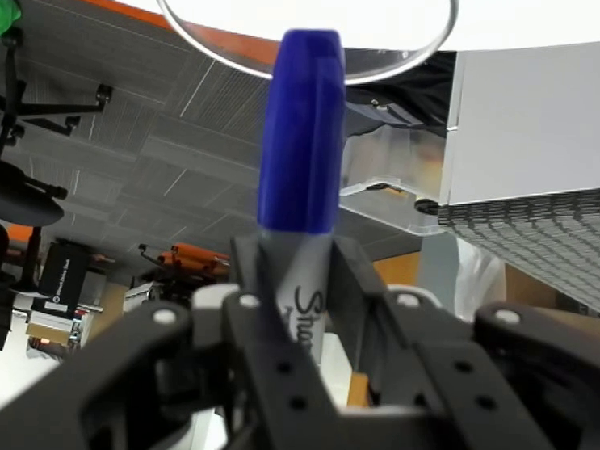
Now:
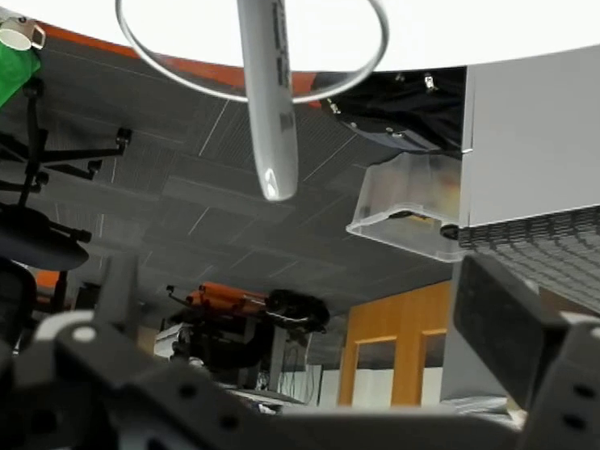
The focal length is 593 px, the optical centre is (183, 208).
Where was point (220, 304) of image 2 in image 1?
[191, 265]
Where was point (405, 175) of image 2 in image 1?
[385, 148]
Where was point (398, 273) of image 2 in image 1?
[368, 243]
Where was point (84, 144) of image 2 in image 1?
[63, 98]
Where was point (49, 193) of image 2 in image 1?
[25, 147]
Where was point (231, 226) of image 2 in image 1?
[207, 189]
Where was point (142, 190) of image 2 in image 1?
[120, 148]
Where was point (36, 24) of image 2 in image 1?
out of view
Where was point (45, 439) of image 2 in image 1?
on the gripper
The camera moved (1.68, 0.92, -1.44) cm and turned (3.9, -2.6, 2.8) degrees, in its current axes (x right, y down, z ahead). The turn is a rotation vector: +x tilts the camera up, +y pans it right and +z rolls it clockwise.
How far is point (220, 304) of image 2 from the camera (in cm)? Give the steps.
Same point in image 1: (191, 265)
Lens distortion: small
Corrected for the turn = (191, 265) rotated by (-3.9, 2.6, -2.8) degrees = (222, 305)
Disparity in x = 222 - 220 = 2 px, too small to triangulate
Depth ≈ 520.8 cm
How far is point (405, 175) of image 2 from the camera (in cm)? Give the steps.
Same point in image 1: (385, 148)
Lens distortion: small
Corrected for the turn = (385, 148) rotated by (-3.9, 2.6, -2.8) degrees = (412, 177)
Disparity in x = 412 - 405 = 7 px, too small to triangulate
Depth ≈ 191.2 cm
